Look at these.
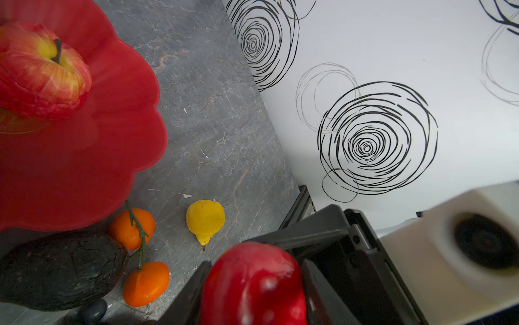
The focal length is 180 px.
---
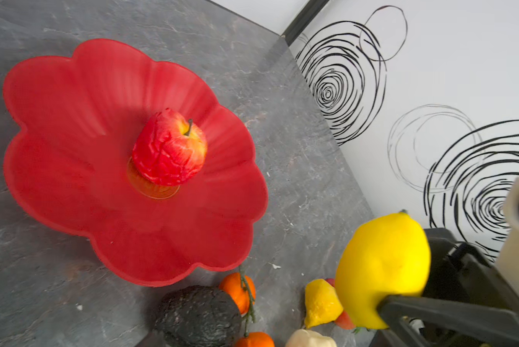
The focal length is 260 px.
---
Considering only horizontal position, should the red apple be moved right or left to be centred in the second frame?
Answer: right
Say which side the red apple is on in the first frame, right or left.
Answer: left
